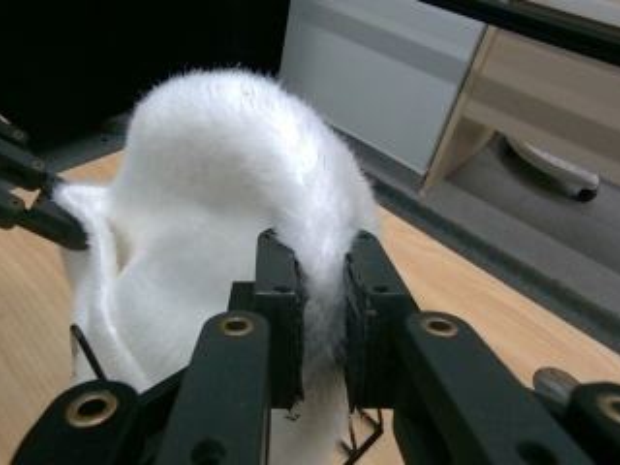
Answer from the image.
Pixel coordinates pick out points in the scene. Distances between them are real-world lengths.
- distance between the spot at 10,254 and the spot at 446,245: 124 cm.
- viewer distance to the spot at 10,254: 39 cm.
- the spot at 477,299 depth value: 45 cm.
